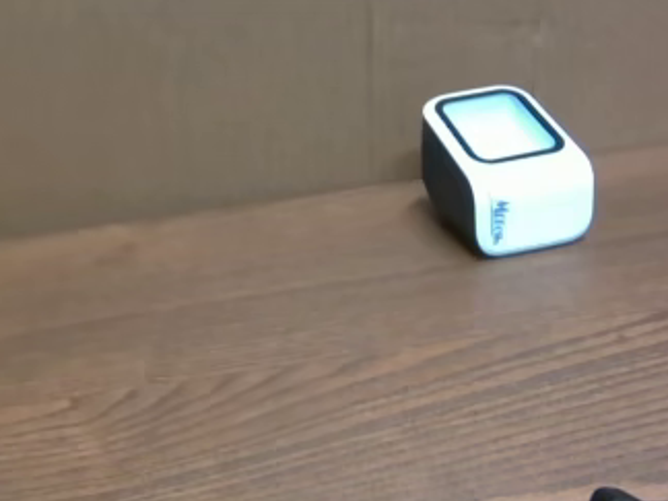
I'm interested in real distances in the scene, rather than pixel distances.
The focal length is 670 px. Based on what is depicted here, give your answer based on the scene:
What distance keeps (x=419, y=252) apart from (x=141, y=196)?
0.268 metres

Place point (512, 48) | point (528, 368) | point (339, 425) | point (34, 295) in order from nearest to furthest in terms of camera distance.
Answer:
point (339, 425) < point (528, 368) < point (34, 295) < point (512, 48)

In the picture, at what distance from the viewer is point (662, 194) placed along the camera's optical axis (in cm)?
59.3

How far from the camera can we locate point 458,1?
60.2cm

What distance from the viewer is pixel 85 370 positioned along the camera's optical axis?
0.405m

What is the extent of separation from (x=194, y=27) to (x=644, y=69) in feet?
1.321

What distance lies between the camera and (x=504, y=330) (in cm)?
43.0

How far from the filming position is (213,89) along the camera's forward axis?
0.591 m

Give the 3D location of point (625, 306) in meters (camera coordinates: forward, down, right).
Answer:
(0.449, 0.035, 0.177)

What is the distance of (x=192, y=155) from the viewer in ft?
2.011

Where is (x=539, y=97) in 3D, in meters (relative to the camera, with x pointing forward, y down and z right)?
(0.654, -0.137, 0.180)

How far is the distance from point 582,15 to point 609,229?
0.205m

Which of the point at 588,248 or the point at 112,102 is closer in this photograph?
the point at 588,248

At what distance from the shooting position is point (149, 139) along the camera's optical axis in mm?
599

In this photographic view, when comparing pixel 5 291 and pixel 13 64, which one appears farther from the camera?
pixel 13 64

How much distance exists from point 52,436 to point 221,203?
1.073ft

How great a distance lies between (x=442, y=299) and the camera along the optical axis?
1.524ft

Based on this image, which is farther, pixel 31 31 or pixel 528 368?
pixel 31 31

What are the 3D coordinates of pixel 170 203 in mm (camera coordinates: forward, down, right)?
(627, -45, -157)

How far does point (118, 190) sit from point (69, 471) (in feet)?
1.119

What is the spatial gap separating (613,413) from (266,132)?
0.376m

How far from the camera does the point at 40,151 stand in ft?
1.915

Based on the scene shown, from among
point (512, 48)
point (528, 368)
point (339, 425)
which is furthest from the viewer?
point (512, 48)
